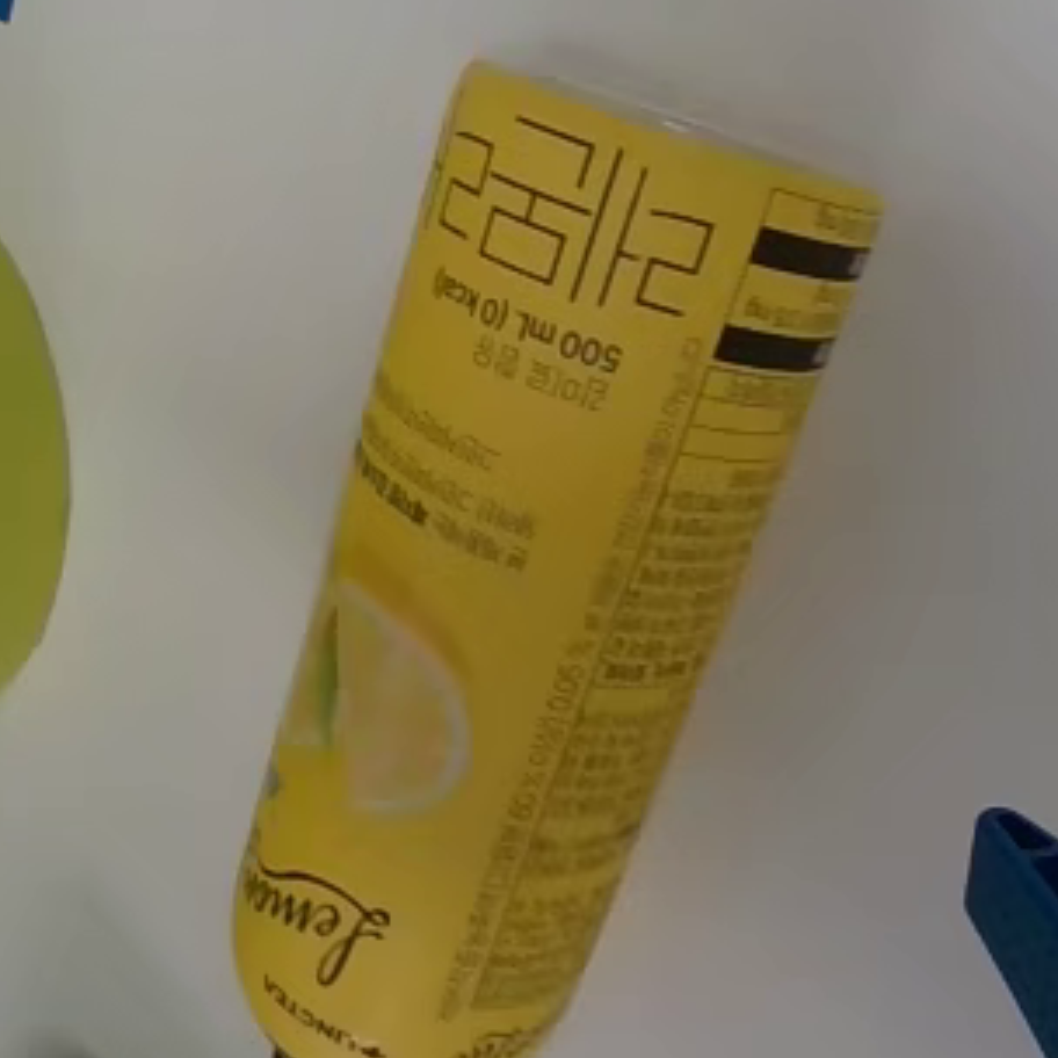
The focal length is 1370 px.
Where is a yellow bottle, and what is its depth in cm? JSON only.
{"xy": [551, 607], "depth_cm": 18.9}
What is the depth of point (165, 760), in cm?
32.2
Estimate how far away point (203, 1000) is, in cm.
32.5
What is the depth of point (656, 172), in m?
0.170
